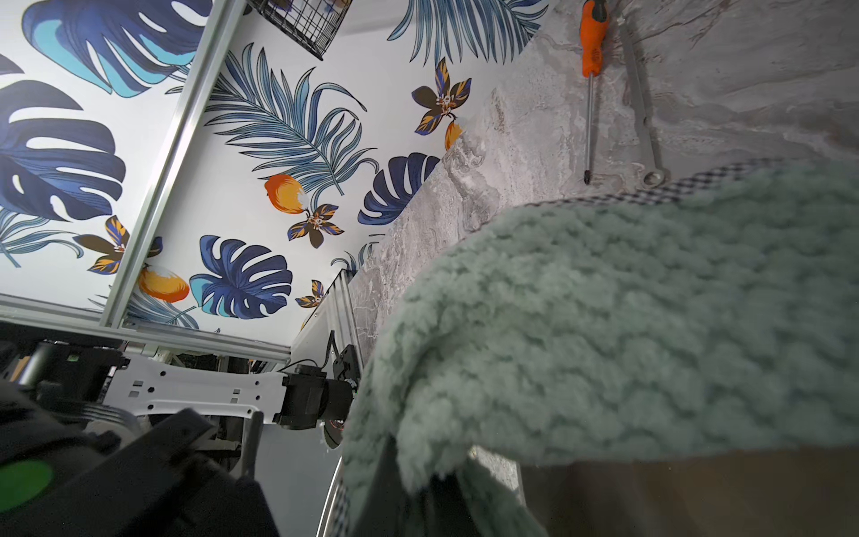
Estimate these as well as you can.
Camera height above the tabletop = 341 mm.
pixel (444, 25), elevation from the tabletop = 111 mm.
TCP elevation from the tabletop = 265 mm.
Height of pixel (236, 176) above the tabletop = 284 mm.
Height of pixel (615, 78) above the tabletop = 0 mm.
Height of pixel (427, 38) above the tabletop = 123 mm.
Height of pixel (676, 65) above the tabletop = 0 mm.
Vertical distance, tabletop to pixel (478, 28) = 58 mm.
